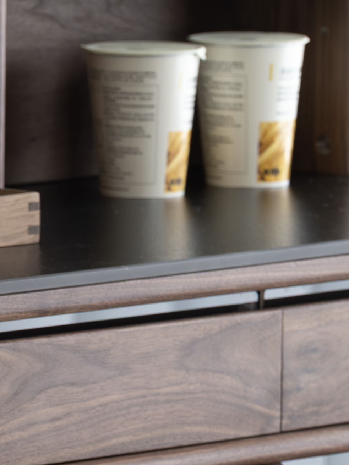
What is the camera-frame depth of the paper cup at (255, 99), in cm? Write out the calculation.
Edges: (250, 31), (250, 187)
Actual size across the view ≈ 12.0 cm
Apparent size = 187 - 31 = 156 px
Focal length ≈ 8300 px
Depth = focal length · actual size / apparent size = 8300 · 12.0 / 156 = 638.5 cm
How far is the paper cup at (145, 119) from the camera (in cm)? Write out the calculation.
Edges: (144, 41), (144, 197)
Actual size across the view ≈ 11.9 cm
Apparent size = 197 - 41 = 156 px
Depth = focal length · actual size / apparent size = 8300 · 11.9 / 156 = 633.1 cm
